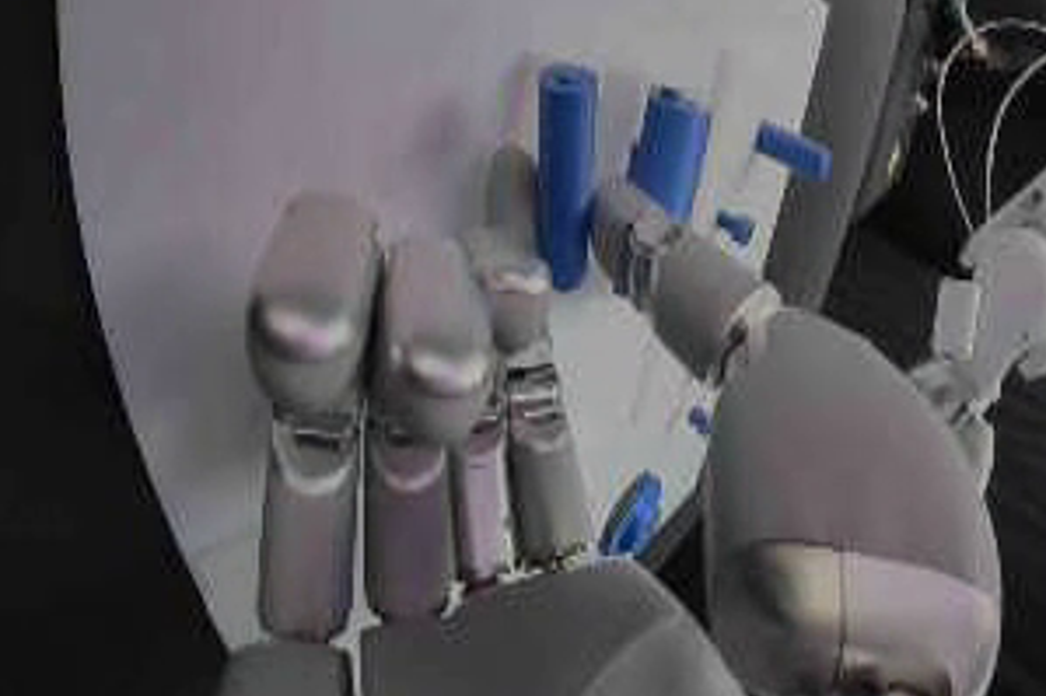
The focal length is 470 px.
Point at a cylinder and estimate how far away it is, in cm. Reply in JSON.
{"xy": [673, 145], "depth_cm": 15.5}
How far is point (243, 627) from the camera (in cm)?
11.4
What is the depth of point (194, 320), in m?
0.084
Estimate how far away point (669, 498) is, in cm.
36.4
